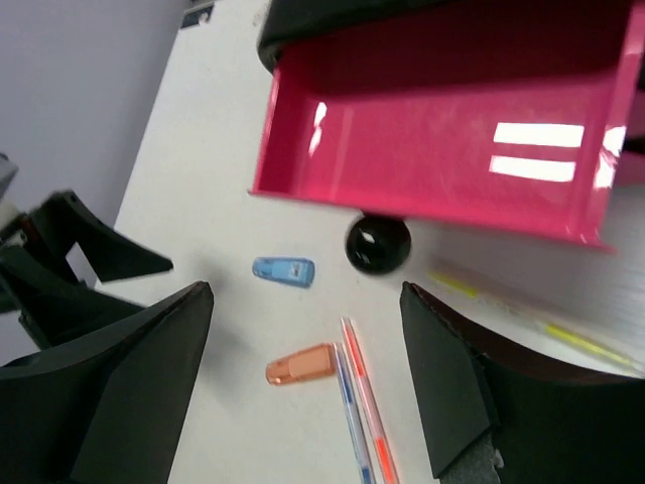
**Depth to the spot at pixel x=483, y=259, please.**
29.0 cm

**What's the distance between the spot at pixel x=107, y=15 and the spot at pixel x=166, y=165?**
29.9 cm

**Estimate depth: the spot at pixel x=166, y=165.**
65.8 cm

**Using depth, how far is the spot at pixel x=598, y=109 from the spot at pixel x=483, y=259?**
16.0 cm

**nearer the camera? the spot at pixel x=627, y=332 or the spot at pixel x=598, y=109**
the spot at pixel x=598, y=109

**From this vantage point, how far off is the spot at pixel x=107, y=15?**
68.8 cm

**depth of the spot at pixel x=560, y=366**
7.4 cm

